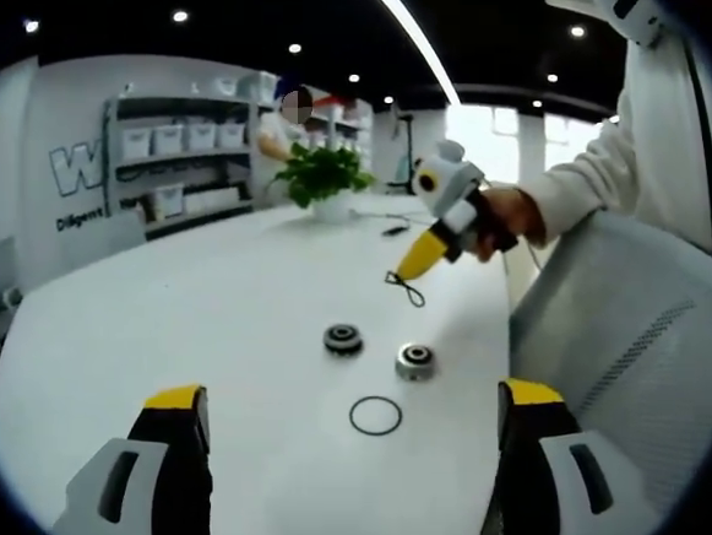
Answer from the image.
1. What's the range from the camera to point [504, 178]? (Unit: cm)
425.2 cm
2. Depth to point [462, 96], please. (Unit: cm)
411.2 cm
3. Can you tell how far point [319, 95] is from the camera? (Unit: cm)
357.4 cm
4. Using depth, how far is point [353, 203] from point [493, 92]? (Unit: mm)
4432 mm
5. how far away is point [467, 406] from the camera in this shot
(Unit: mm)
196 mm
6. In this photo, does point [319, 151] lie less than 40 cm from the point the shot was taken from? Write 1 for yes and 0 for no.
0
